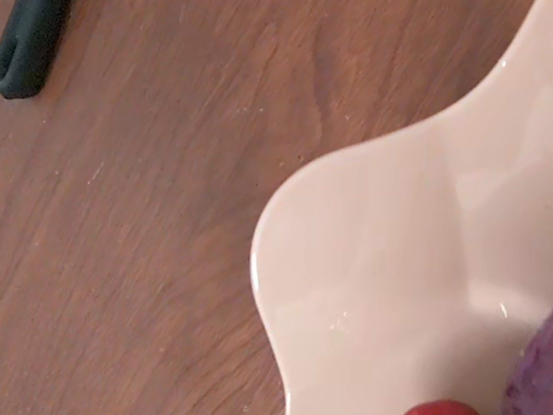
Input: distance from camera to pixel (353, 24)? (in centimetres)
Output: 20.4 centimetres
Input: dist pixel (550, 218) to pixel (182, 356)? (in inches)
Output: 6.4 inches
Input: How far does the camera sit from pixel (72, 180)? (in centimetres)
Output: 29.8 centimetres
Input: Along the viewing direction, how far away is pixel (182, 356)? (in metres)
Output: 0.245 metres
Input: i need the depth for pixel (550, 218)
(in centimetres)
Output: 13.3 centimetres
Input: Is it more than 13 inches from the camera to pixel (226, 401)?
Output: no
